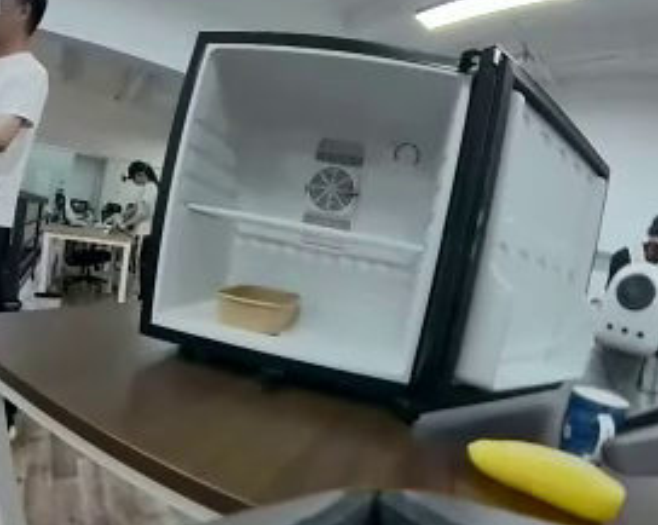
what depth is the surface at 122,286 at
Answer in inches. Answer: 134.7in
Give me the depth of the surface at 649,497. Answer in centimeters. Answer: 27.8cm
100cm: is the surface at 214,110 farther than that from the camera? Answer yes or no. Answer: no
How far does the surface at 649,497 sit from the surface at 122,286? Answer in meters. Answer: 3.974m
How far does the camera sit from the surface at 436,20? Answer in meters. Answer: 2.552m
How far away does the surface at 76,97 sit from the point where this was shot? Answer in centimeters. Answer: 385.1cm
